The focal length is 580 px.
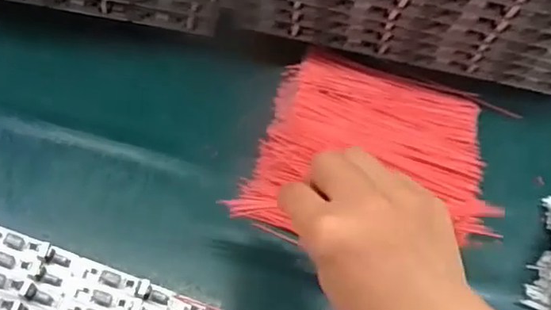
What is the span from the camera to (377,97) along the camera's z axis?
1.618 feet

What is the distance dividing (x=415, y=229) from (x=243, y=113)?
0.22 m

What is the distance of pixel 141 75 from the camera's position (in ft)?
1.61

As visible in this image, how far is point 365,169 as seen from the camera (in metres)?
0.32

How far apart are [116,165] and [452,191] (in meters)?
0.25

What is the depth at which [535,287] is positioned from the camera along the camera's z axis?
46.0 centimetres

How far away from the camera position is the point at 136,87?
0.48 m

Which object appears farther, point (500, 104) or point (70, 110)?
point (500, 104)

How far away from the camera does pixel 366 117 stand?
474 millimetres

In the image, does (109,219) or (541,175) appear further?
(541,175)

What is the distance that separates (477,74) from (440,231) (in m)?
0.26

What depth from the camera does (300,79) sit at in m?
0.48

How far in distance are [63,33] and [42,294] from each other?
240 millimetres

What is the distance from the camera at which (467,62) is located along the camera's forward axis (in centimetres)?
53.0

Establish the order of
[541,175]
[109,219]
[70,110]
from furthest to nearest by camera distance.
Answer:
[541,175]
[70,110]
[109,219]

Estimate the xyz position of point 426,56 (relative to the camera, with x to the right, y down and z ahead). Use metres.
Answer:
(0.121, -0.081, 0.539)

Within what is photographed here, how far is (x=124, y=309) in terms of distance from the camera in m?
0.38

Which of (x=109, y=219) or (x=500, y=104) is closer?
(x=109, y=219)

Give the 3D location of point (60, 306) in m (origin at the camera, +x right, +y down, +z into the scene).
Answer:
(-0.146, 0.103, 0.367)

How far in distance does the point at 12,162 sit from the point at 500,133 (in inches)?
15.45

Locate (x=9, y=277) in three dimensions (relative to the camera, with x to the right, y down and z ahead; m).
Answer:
(-0.186, 0.085, 0.369)

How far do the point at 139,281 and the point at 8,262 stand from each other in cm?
9.5

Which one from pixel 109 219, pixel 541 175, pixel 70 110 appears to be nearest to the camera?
pixel 109 219
